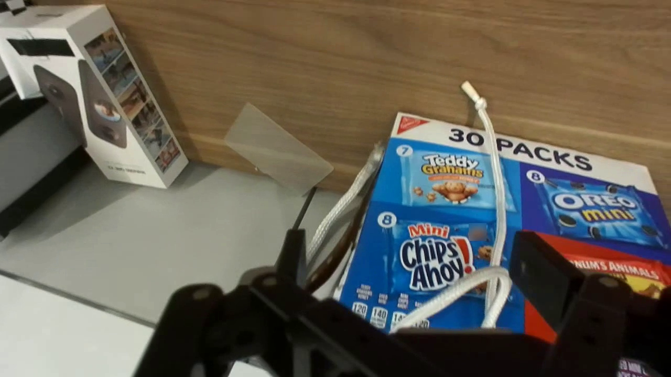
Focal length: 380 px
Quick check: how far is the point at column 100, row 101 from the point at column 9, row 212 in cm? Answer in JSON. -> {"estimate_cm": 19.4}
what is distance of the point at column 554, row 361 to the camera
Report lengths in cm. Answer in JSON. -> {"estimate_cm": 7.5}
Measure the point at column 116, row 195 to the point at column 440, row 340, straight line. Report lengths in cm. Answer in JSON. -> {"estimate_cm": 58.6}
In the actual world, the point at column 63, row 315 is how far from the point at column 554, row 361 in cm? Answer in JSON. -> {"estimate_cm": 52.9}
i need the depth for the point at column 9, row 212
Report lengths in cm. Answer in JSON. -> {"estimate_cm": 48.7}
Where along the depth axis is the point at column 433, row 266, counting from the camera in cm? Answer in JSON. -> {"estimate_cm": 27.6}
